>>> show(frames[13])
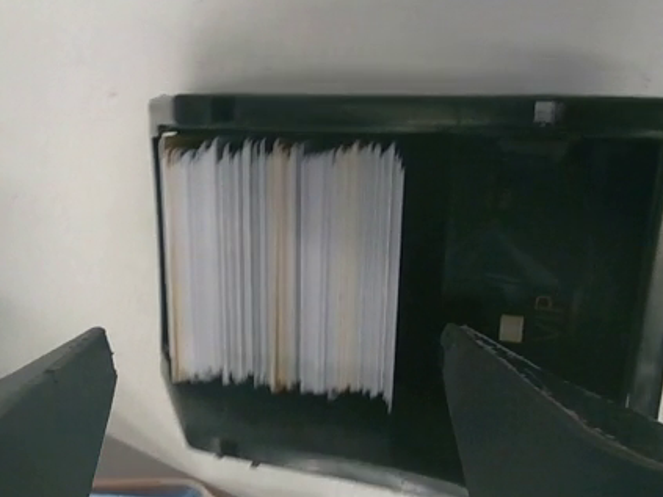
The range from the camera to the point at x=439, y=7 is 228 mm.
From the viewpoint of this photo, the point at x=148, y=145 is 278 mm away.
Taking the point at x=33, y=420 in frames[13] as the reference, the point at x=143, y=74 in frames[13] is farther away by 174 mm.
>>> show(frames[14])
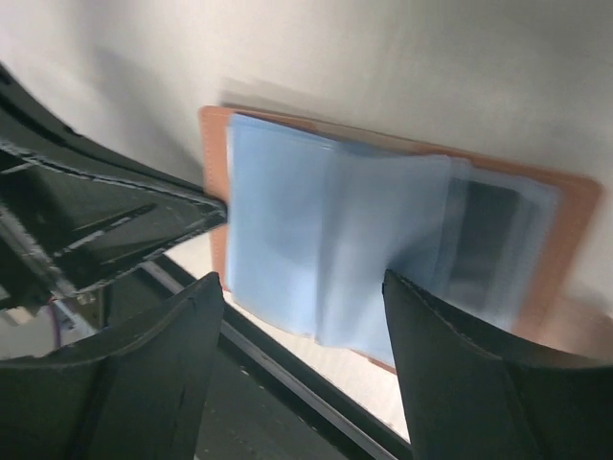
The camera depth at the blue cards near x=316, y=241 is 162 mm.
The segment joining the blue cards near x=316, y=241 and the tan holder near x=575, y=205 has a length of 93 mm.
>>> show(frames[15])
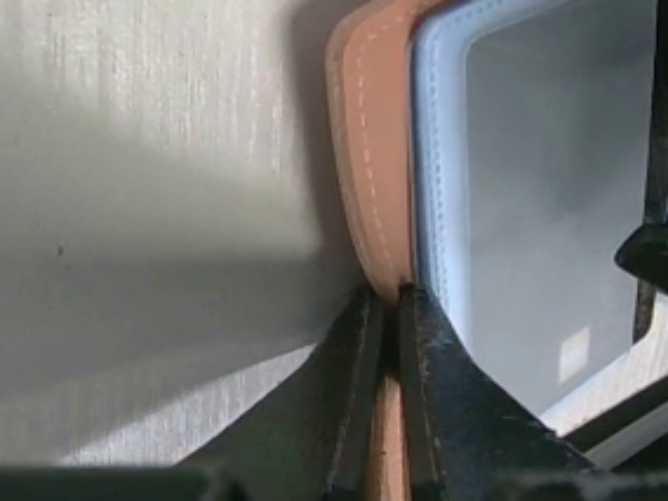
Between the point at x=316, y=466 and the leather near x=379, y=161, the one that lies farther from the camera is the leather near x=379, y=161.
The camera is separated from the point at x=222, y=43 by 114 mm.
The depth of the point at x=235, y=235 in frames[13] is 205 mm.
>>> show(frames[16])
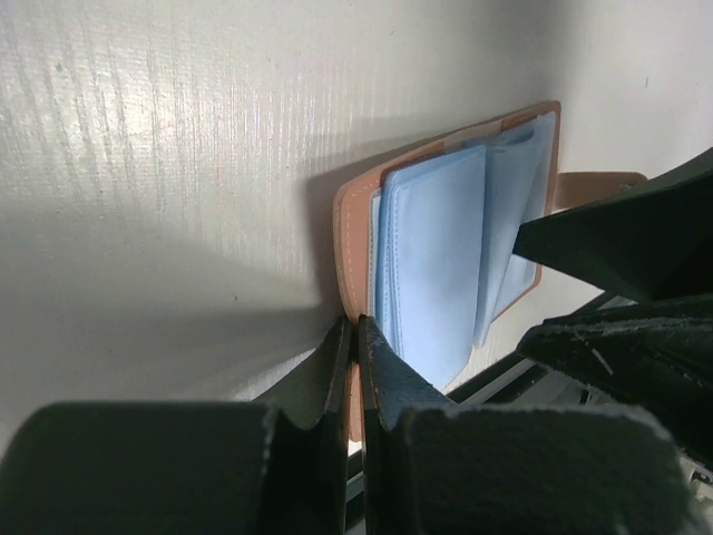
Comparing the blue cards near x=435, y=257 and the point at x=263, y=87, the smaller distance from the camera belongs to the point at x=263, y=87.
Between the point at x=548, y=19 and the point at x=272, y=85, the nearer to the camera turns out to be the point at x=272, y=85.
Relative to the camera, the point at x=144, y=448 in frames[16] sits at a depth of 31 mm.
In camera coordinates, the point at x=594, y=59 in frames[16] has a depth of 230 mm.
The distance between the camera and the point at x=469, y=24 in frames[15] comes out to 127 mm.
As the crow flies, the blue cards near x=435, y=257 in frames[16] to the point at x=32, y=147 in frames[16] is 118 mm.
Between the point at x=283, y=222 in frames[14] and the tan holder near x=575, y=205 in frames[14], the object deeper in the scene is the point at x=283, y=222 in frames[14].
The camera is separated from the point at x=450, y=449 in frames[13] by 191 mm.
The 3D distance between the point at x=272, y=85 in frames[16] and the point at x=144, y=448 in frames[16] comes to 95 mm.
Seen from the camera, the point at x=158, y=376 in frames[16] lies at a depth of 107 mm.
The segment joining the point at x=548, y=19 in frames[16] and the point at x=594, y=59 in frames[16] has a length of 62 mm.
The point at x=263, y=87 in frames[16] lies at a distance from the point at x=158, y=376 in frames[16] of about 74 mm.
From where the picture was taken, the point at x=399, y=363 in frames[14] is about 125 mm away.
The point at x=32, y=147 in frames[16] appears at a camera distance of 77 mm.
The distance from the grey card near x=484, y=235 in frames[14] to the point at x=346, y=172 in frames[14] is 55 mm.
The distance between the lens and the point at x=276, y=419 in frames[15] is 92 mm.
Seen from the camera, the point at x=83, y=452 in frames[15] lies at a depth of 127 mm.
